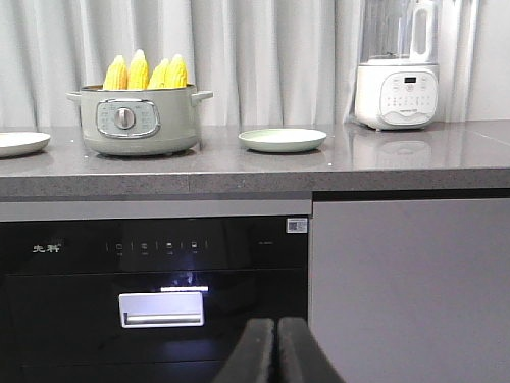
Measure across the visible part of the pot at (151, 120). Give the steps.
Physical span ≈ 23.7 cm
Edge pixels: (81, 121), (199, 120)
Apparent span = √((199 - 81)² + (121 - 120)²) = 118 px
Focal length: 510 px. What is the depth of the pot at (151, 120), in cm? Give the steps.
Depth = focal length × physical span / apparent span = 510 × 23.7 / 118 = 102.4 cm
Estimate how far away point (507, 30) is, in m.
1.465
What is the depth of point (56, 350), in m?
1.051
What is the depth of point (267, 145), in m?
1.061
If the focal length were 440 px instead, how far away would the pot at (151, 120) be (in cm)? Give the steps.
Depth = focal length × physical span / apparent span = 440 × 23.7 / 118 = 88.4 cm
